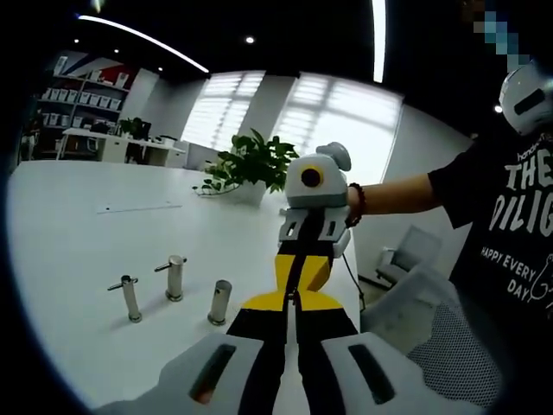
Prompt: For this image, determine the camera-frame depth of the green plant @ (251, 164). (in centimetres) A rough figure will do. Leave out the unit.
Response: 80

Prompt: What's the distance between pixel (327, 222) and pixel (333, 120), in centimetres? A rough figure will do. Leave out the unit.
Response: 268

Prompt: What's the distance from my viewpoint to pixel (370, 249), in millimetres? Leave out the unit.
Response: 2315

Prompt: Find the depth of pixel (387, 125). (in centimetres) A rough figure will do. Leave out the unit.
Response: 218

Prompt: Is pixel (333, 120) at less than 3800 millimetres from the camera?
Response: yes

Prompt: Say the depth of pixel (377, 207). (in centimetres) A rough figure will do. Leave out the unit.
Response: 30

